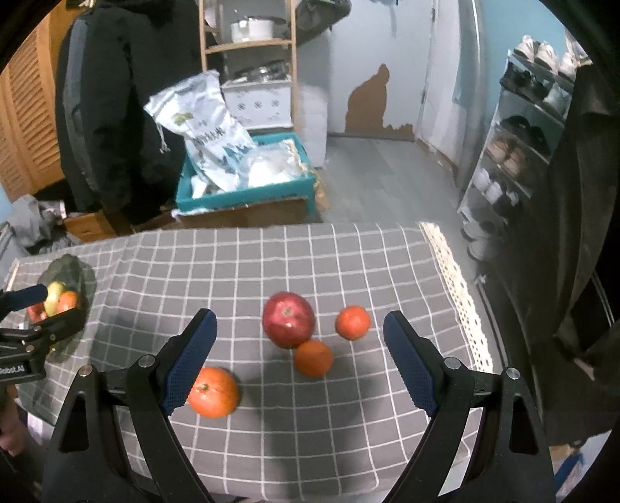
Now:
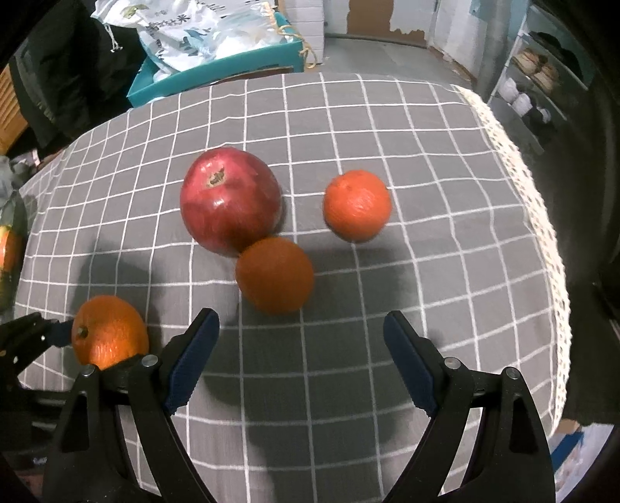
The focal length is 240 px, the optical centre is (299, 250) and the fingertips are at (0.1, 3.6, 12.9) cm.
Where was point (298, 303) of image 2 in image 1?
[324, 371]
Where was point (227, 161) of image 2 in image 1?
[292, 303]
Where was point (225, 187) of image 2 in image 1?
[293, 317]
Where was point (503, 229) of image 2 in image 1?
[438, 325]
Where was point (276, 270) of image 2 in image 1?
[316, 356]
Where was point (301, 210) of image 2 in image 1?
[322, 323]
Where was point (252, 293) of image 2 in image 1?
[302, 368]
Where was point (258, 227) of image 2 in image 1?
[306, 336]
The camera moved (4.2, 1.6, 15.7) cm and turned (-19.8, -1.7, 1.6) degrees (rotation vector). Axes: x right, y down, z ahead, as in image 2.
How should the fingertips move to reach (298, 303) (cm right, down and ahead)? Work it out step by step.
In image 1: (324, 371)
Lens distortion: too large to triangulate
Estimated depth ~ 12.7 cm
Right of the camera = (x - centre x) * depth / focal length = (298 - 299) * 12.7 / 240 = -0.1 cm
Down from the camera = (y - centre y) * depth / focal length = (303 - 250) * 12.7 / 240 = 2.8 cm
Offset = (right, down, depth) - fingertips = (-0.1, 2.8, 12.7) - (0.1, 3.6, 12.9) = (-0.2, -0.8, -0.2) cm
Is that point where the fingertips would close? yes
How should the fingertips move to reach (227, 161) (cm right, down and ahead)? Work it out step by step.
In image 1: (292, 303)
Lens distortion: small
Without the rotation = (292, 303) rotated by (19.8, 1.7, -1.6) degrees = (300, 219)
Parallax in x = 300 - 227 = 73 px
Pixels from centre = 300 - 299 = 1 px
Depth = (focal length * move right - pixels from centre * move ahead) / parallax = (240 * 4.2 - 1 * 15.7) / 73 = (1008 - 15.7) / 73 = 992.3 / 73 = 13.6 cm
Right of the camera ~ -4.5 cm
Down from the camera ~ -5.5 cm
Offset = (right, down, depth) - fingertips = (-4.5, -5.5, 13.6) - (0.1, 3.6, 12.9) = (-4.6, -9.1, 0.7) cm
Is that point where the fingertips would close? no
